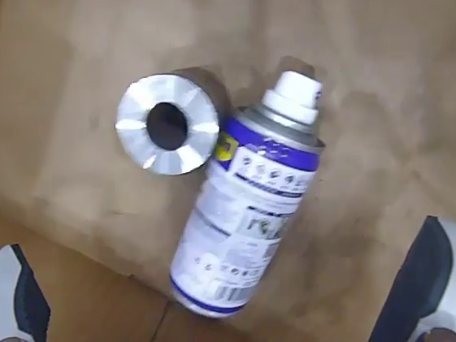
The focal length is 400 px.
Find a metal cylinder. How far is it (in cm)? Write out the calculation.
Position in the image: (169, 117)
Opposite edges: (164, 73), (182, 173)
Size in pixels = sqrt((182 - 164)**2 + (173 - 73)**2) = 102 px
Physical size ~ 4.4 cm
Depth = focal length * physical size / size in pixels = 400 * 4.4 / 102 = 17.3 cm
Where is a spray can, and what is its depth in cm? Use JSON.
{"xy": [263, 165], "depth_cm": 16.7}
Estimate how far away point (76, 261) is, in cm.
24.4
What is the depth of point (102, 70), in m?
0.20
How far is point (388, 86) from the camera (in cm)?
18.8
